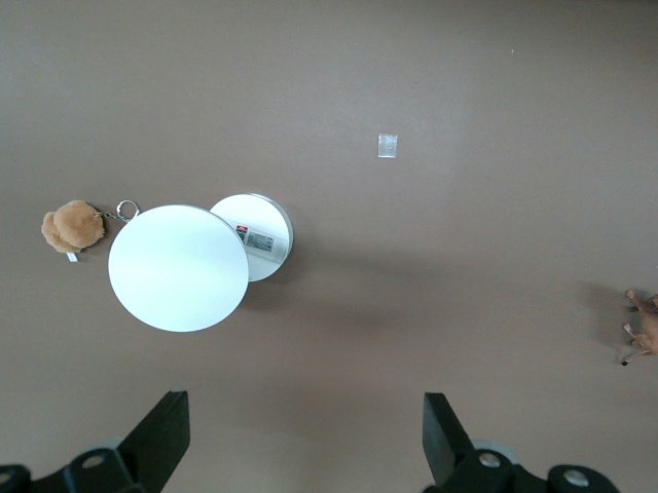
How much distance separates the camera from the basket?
Not in view
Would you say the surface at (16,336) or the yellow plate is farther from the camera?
No yellow plate in view
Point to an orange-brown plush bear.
(72,226)
